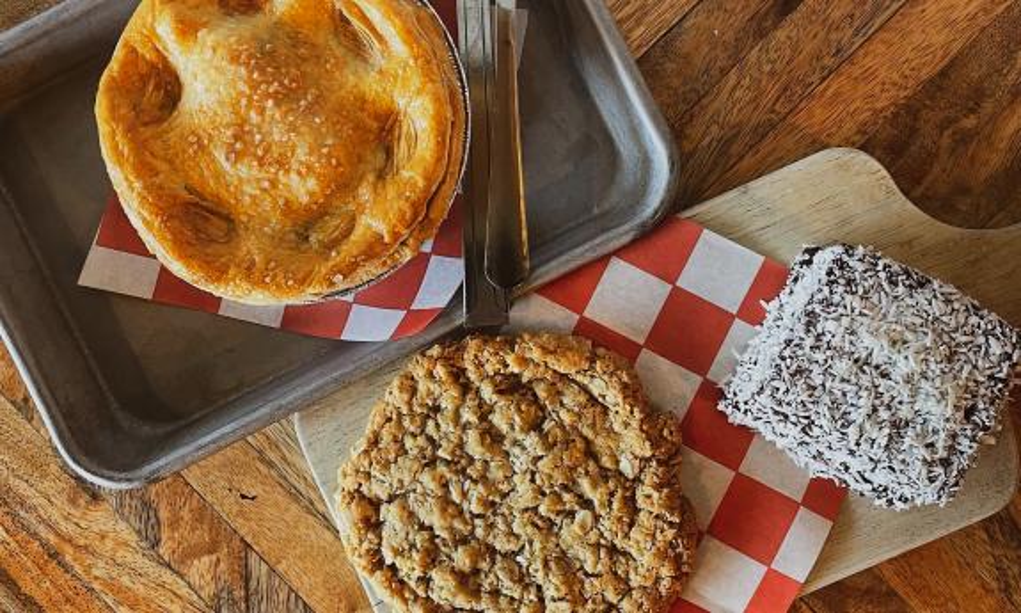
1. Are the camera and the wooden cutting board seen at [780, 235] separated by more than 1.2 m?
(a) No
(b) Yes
(a) No
